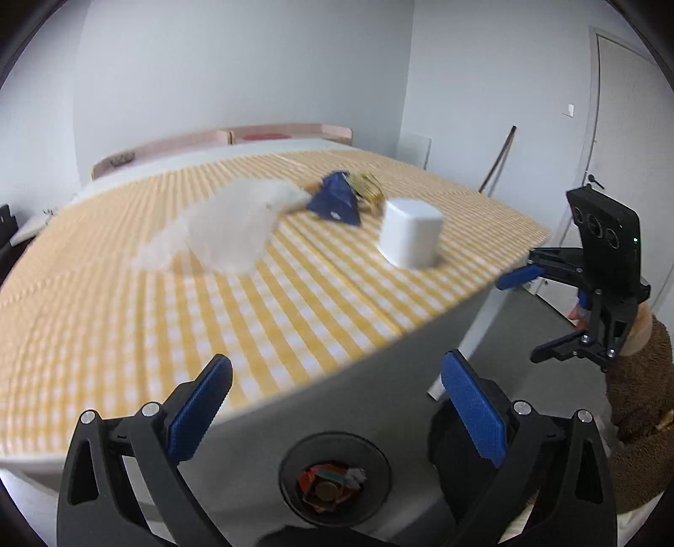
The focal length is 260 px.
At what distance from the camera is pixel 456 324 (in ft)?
4.06

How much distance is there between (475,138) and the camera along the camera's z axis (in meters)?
1.51

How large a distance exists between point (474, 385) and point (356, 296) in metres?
0.15

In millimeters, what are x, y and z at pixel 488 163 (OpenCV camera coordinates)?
(1079, -823, 1500)

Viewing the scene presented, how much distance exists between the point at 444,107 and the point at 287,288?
2149mm

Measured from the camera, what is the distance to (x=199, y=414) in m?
0.07

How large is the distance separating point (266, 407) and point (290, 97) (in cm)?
188.8

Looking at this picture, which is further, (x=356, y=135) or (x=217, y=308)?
(x=356, y=135)

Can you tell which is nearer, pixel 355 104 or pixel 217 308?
pixel 217 308

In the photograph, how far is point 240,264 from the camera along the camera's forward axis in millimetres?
245

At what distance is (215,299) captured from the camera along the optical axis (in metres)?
0.20

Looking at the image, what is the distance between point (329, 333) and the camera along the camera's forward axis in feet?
0.61

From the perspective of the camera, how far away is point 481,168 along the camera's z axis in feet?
5.12

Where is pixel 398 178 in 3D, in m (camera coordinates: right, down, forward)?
(0.153, -0.255, 0.611)

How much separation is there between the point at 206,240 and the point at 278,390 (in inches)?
6.69

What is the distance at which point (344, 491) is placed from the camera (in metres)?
0.57

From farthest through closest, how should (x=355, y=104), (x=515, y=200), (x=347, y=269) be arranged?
(x=355, y=104) > (x=515, y=200) > (x=347, y=269)
